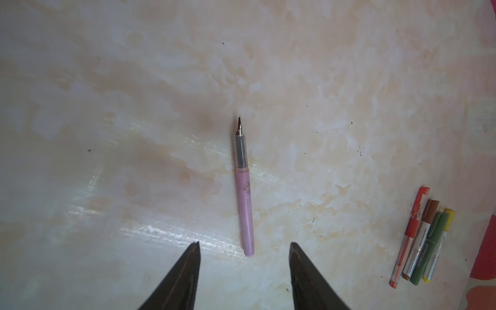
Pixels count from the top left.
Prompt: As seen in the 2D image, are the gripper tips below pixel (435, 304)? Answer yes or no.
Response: no

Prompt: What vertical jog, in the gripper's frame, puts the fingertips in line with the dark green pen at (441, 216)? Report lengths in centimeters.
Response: 16.2 centimeters down

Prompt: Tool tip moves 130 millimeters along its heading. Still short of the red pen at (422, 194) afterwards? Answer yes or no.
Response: yes

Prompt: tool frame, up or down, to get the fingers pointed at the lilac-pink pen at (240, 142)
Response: up

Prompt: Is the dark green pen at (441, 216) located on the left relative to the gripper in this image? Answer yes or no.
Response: no

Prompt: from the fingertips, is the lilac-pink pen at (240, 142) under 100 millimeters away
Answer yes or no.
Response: yes

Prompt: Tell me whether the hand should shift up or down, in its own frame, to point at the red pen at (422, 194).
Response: down

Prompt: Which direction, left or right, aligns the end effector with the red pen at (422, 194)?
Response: right

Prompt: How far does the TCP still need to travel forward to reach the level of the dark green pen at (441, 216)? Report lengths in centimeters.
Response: 17.5 centimeters

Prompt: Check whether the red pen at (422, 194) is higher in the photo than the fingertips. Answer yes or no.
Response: yes

